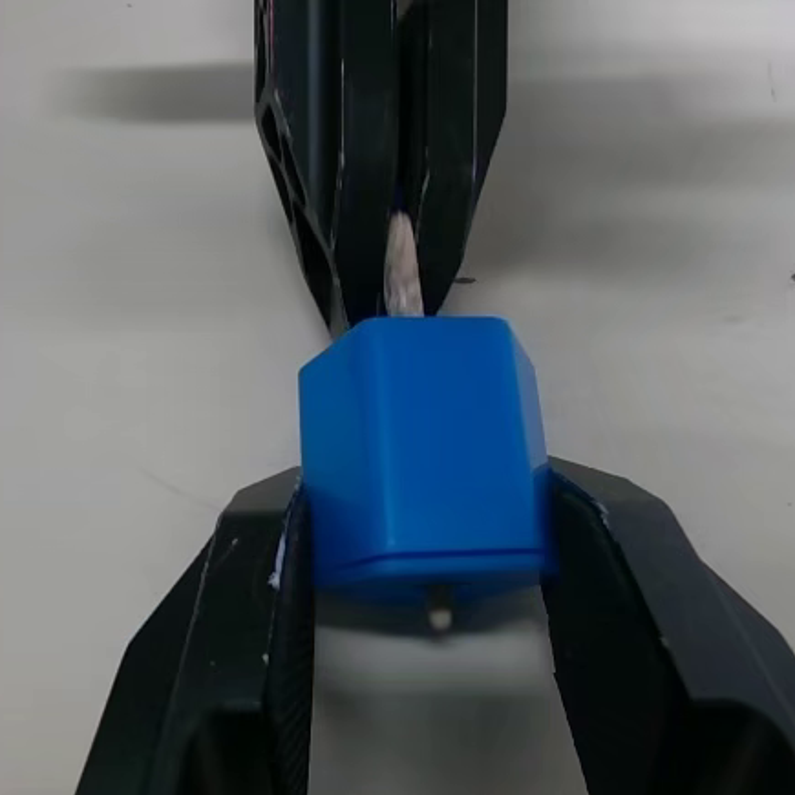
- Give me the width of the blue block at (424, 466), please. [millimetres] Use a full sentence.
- The true width of the blue block at (424, 466) is 30 millimetres.
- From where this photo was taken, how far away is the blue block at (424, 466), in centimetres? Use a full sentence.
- From the lens, the blue block at (424, 466) is about 7.9 centimetres away.
